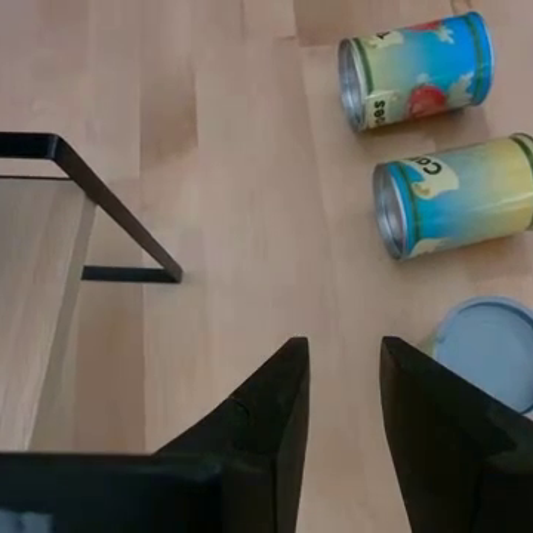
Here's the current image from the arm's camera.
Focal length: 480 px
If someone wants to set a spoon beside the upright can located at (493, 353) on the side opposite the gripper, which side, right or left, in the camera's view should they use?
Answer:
Right
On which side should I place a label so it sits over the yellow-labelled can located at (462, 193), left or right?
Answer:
Right
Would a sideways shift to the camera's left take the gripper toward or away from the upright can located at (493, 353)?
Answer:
Away from
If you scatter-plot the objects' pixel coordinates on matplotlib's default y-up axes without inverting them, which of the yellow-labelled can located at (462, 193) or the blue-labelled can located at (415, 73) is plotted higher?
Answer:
The yellow-labelled can
